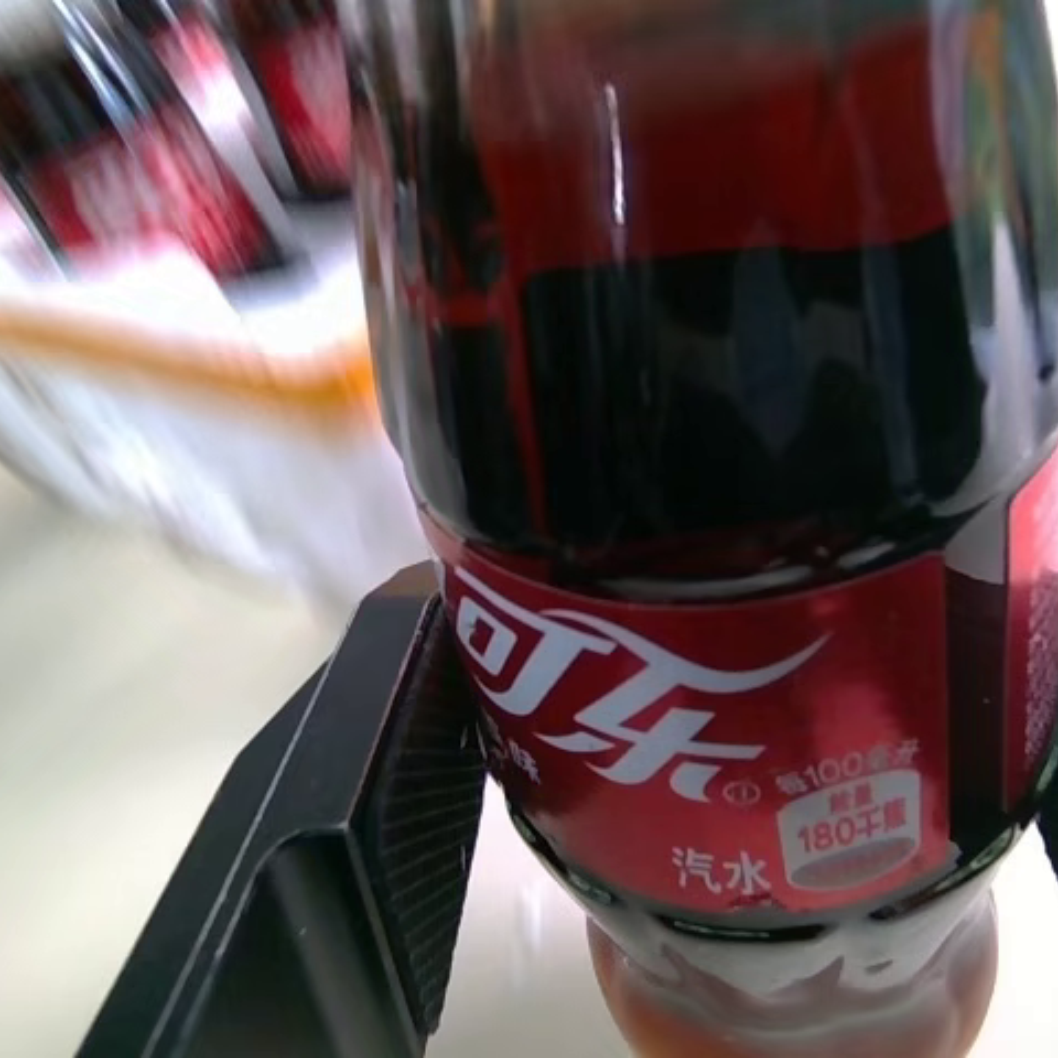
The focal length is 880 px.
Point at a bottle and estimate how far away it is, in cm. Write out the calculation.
Pixel: (87, 120)
Opposite edges: (32, 200), (182, 99)
Size in the image = sqrt((182 - 32)**2 + (200 - 99)**2) = 181 px
Real size ~ 4.4 cm
Distance from the camera = focal length * real size / size in the image = 880 * 4.4 / 181 = 21.4 cm
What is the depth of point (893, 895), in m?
0.064
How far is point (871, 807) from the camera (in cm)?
6.1
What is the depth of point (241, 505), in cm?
18.9
